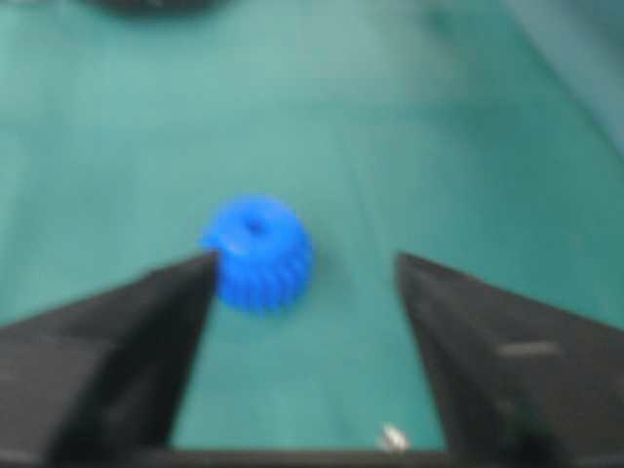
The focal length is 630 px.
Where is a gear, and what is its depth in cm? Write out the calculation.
Pixel: (259, 253)
Opposite edges: (242, 197), (278, 311)
Size in pixels = sqrt((278 - 242)^2 + (311 - 197)^2) = 120 px
Physical size: about 7.3 cm
Depth = focal length * physical size / size in pixels = 630 * 7.3 / 120 = 38.3 cm
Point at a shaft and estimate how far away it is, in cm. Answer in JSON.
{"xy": [391, 437], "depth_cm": 32.8}
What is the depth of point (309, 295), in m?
0.392
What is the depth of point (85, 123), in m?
0.503
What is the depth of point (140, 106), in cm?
52.2
